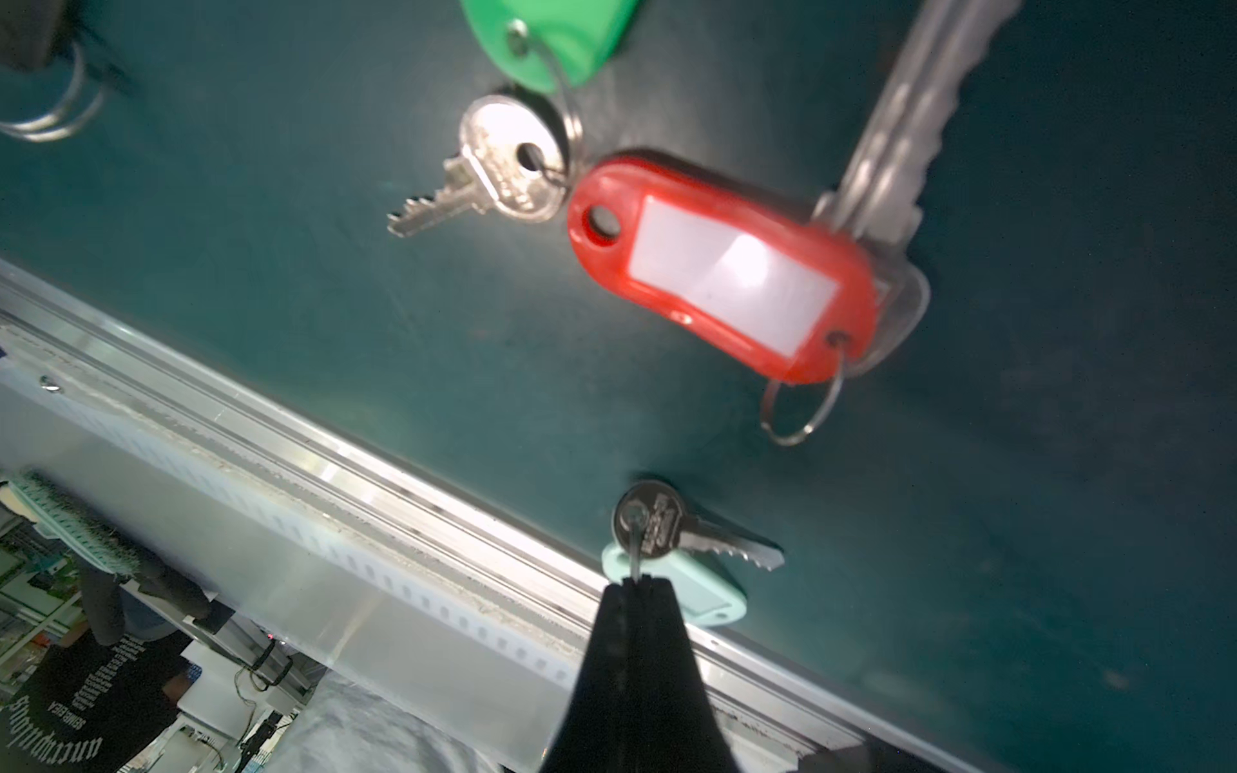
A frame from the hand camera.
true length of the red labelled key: 5.1 centimeters
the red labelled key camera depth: 6.6 centimeters
